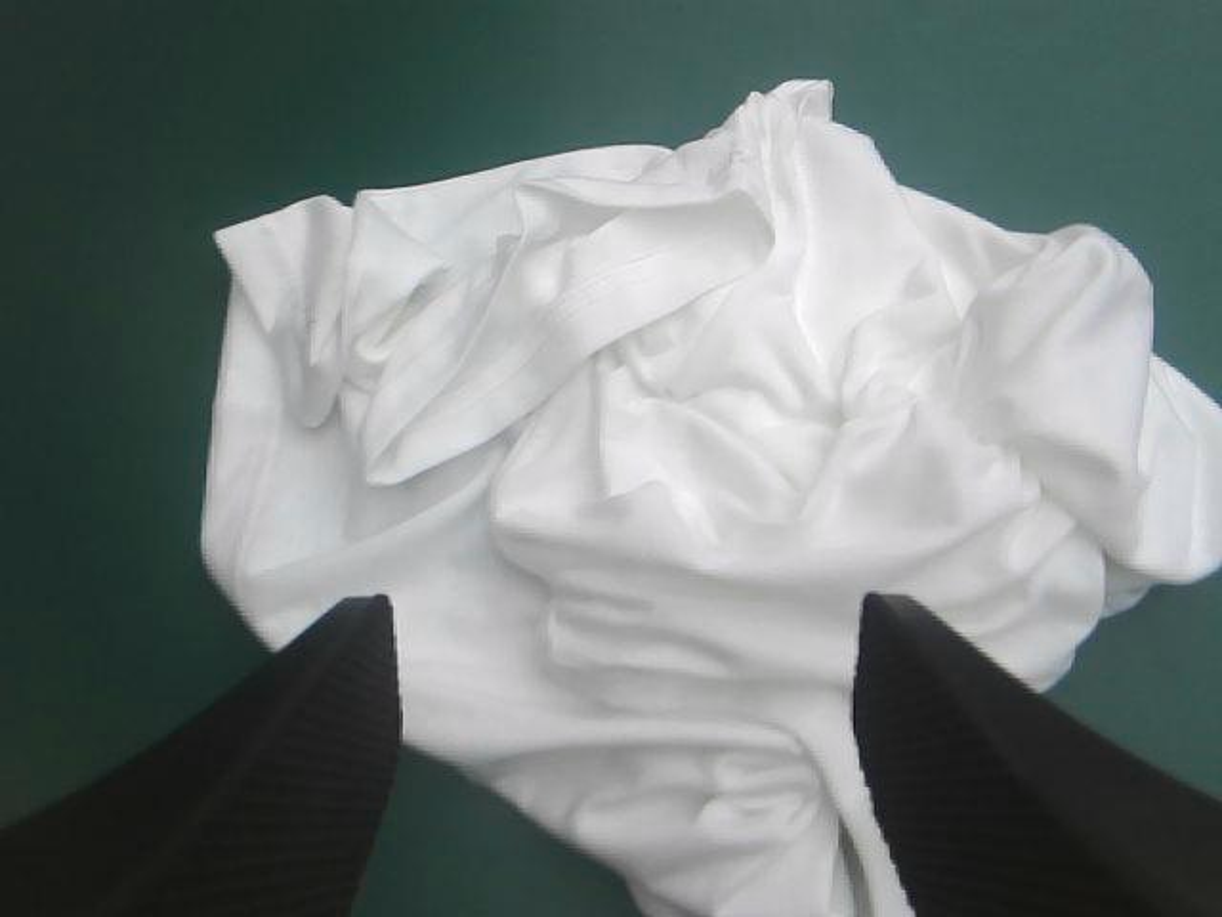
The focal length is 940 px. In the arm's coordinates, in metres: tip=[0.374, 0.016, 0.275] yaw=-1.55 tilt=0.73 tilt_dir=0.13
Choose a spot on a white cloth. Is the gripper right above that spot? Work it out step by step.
White cloth: pixel (745, 411)
Spot straight below the gripper: (661, 724)
Error right in the picture ≈ 0.027 m
Error up in the picture ≈ 0.093 m
Picture right, in the arm's axes = (cos(yaw), sin(yaw)) = (cos(-1.55), sin(-1.55)) = (0.021, -1.000)
Picture up, in the arm's axes = (-sin(yaw), cos(yaw)) = (1.000, 0.021)
Move = error right × picture right + error up × picture up = 0.027 × (0.021, -1.000) + 0.093 × (1.000, 0.021) = (0.094, -0.025) m
Target = tip + move = (0.374, 0.016) + (0.094, -0.025) = (0.468, -0.009) m
Length of the move = √(0.094² + (-0.025)²) = 0.097 m
Lined up (within 0.02 m)? 0.097 ≥ 0.02, so no
